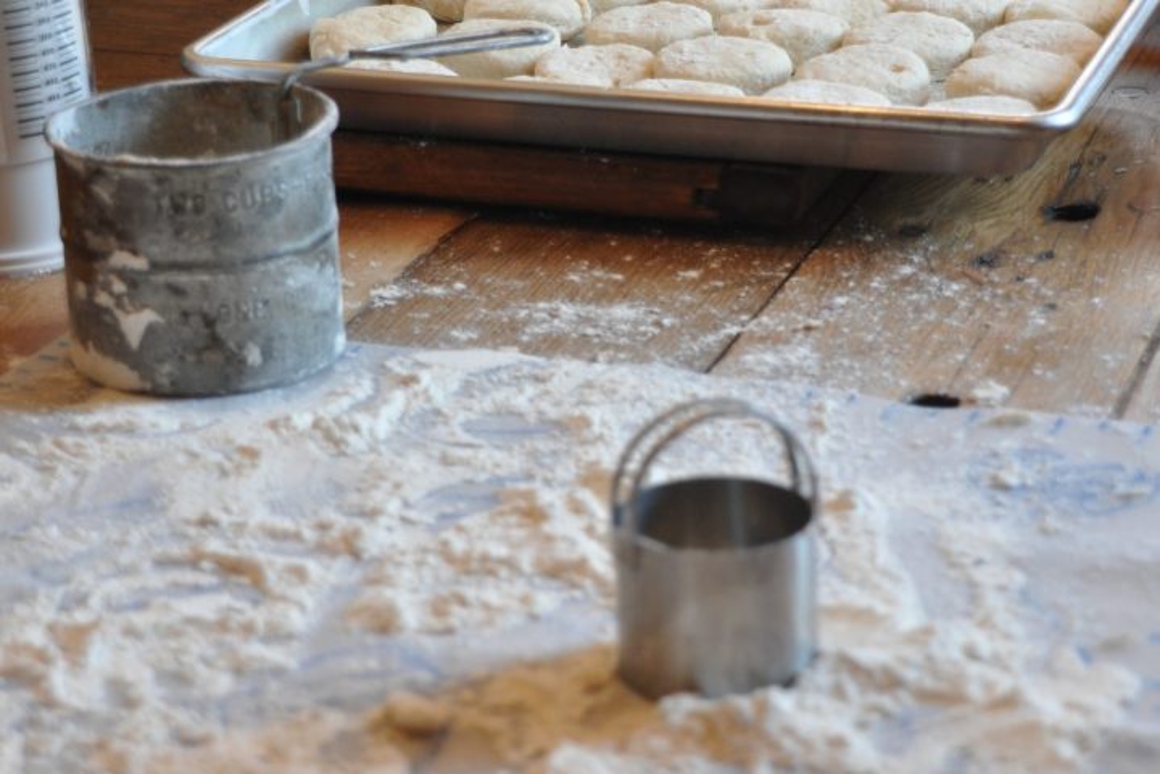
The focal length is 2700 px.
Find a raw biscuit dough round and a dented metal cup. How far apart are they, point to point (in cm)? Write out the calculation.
Raw biscuit dough round: at (827, 94), depth: about 116.1 cm
Dented metal cup: at (198, 237), depth: about 96.5 cm
Gap in the image plane: about 25.3 cm
Depth gap = 116.1 - 96.5 = 19.6 cm
Distance = sqrt(gap in the image plane^2 + depth gap^2) = sqrt(25.3^2 + 19.6^2) = 32.0 cm
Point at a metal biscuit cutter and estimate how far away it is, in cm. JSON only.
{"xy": [712, 565], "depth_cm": 78.7}
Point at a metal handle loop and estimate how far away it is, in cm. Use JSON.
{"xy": [427, 50], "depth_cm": 107.0}
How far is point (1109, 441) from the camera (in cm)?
94.8
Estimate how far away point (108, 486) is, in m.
0.93
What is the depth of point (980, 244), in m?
1.13
